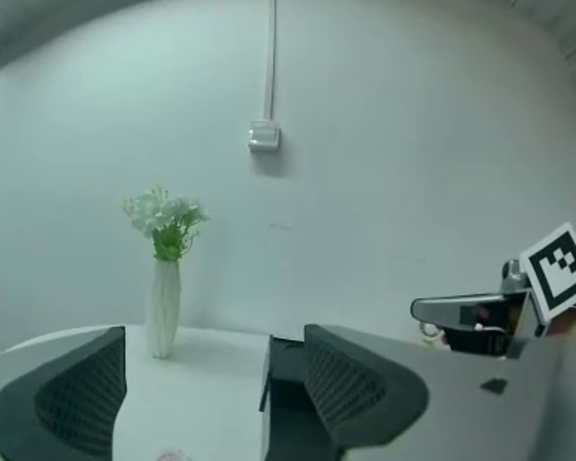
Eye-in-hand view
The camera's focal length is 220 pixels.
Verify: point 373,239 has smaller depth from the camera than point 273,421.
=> no
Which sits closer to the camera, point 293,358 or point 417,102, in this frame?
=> point 293,358
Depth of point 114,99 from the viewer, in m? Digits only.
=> 0.662
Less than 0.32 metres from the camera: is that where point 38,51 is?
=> no
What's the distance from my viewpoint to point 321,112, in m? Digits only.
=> 0.694
